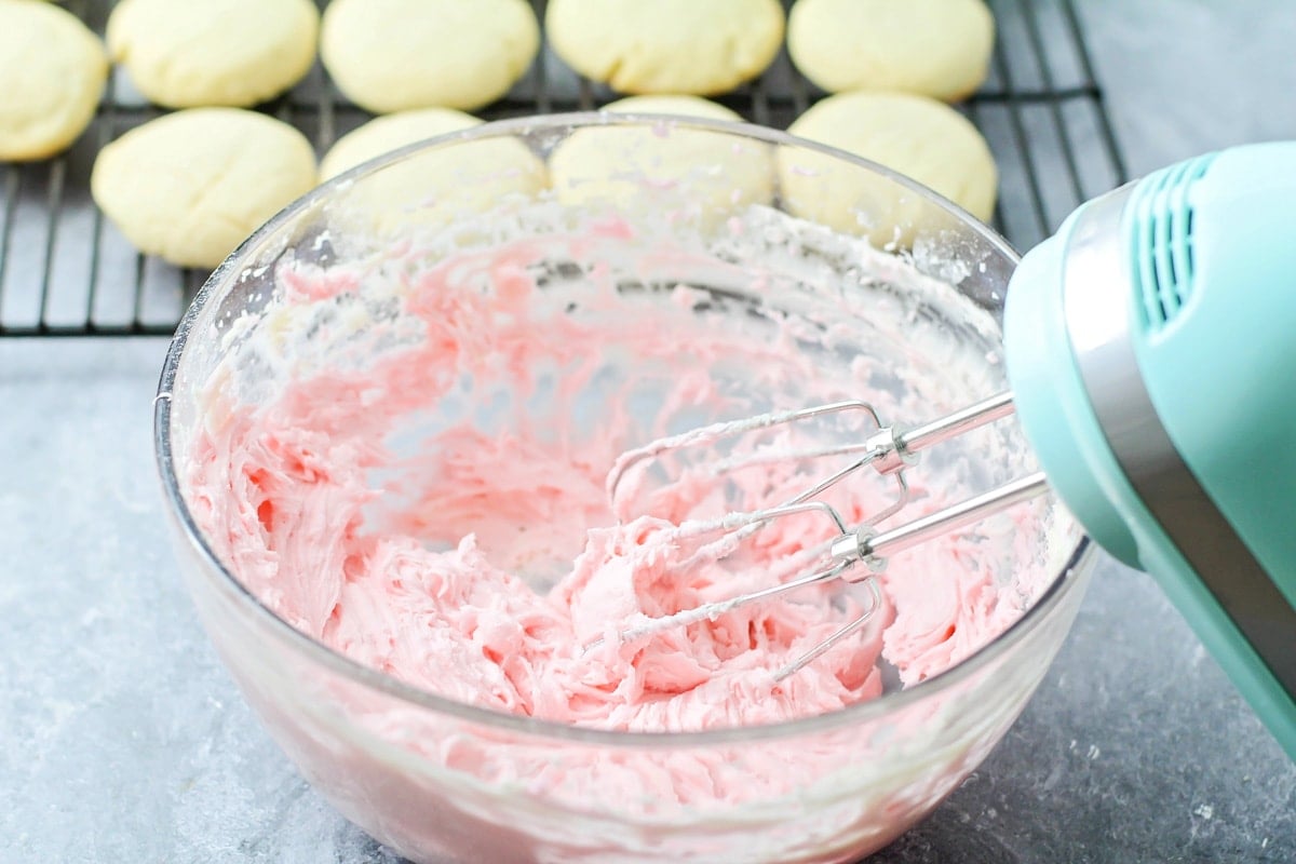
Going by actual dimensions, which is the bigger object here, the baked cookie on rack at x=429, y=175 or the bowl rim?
bowl rim

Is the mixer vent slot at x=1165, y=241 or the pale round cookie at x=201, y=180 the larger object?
pale round cookie

